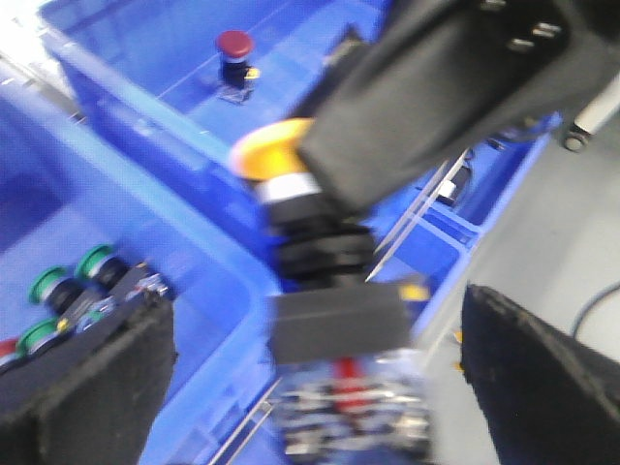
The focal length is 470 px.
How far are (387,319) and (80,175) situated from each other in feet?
1.03

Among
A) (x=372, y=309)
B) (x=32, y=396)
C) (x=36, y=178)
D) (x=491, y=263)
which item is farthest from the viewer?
(x=491, y=263)

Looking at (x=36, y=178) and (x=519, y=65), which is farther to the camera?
(x=36, y=178)

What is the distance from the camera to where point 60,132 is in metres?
0.32

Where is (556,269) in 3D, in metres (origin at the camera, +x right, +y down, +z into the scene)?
(0.697, 0.167, 1.358)

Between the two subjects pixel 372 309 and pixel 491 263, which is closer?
pixel 372 309

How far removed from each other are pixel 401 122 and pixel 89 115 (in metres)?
0.38

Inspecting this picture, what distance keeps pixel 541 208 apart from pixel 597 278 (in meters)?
0.26

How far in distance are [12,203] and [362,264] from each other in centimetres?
46.6

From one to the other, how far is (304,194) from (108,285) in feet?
1.14

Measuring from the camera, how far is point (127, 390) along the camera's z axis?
3.48 inches

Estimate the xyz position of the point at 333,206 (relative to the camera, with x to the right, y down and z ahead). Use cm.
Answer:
(0.5, -0.1, 10.6)

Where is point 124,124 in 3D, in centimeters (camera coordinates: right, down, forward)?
(-13.9, -6.4, 35.6)

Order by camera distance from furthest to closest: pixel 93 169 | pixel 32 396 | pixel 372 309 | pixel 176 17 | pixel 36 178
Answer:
1. pixel 176 17
2. pixel 36 178
3. pixel 93 169
4. pixel 372 309
5. pixel 32 396

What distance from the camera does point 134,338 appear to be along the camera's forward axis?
0.09 metres

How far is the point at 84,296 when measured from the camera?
39.3 centimetres

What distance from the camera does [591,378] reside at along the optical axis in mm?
70

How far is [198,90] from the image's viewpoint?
1.823 feet

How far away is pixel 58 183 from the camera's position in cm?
42.4

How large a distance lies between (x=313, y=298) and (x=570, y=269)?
1459 millimetres

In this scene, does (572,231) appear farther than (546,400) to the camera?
Yes

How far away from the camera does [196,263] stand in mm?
315

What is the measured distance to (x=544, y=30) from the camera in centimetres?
11.4
